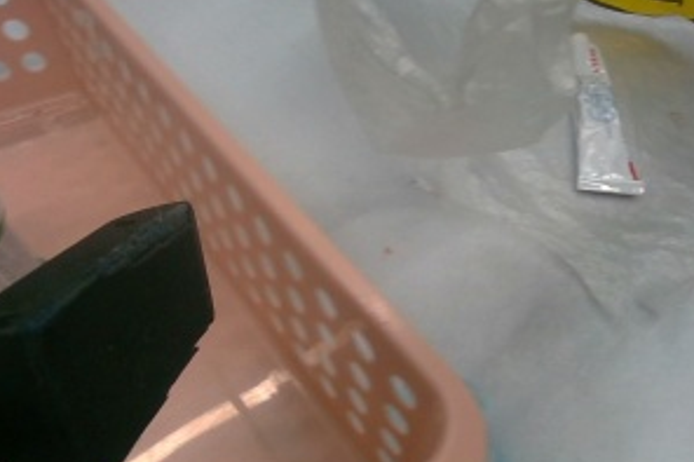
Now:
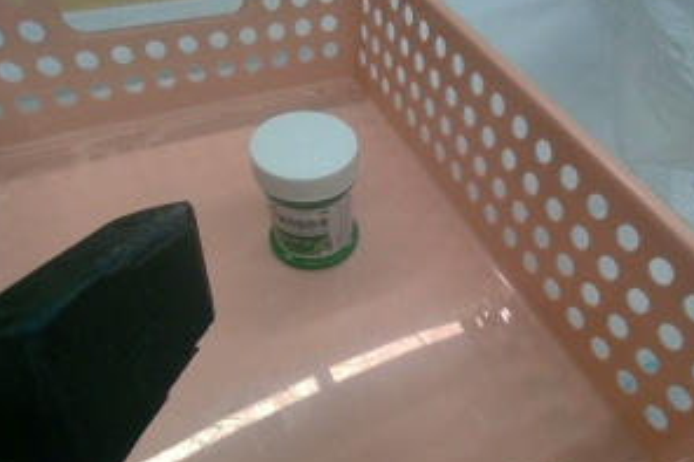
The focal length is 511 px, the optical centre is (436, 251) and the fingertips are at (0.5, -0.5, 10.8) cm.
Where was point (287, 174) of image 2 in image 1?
out of view
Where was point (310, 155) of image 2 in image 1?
out of view
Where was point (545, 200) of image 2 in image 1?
[258, 257]
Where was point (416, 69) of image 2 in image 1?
[116, 89]
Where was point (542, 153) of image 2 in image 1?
[236, 204]
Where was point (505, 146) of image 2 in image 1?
[210, 192]
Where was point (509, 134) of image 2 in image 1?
[208, 179]
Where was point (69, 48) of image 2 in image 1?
out of view
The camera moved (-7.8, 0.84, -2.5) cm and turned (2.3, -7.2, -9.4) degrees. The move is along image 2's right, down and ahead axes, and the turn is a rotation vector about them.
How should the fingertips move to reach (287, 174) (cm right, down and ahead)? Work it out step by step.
In image 1: out of view, so can't triangulate
Depth: about 18.1 cm
Right of the camera = (x - centre x) * depth / focal length = (287 - 436) * 18.1 / 511 = -5.3 cm
Down from the camera = (y - centre y) * depth / focal length = (174 - 251) * 18.1 / 511 = -2.7 cm
Offset = (right, down, depth) - fingertips = (-5.3, -2.7, 18.1) - (0.5, -0.5, 10.8) = (-5.8, -2.2, 7.3) cm
Is that point where the fingertips would close? no
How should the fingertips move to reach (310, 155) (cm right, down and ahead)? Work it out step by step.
In image 1: out of view, so can't triangulate
Depth: about 18.8 cm
Right of the camera = (x - centre x) * depth / focal length = (310 - 436) * 18.8 / 511 = -4.6 cm
Down from the camera = (y - centre y) * depth / focal length = (155 - 251) * 18.8 / 511 = -3.5 cm
Offset = (right, down, depth) - fingertips = (-4.6, -3.5, 18.8) - (0.5, -0.5, 10.8) = (-5.1, -3.0, 8.0) cm
Is that point where the fingertips would close? no
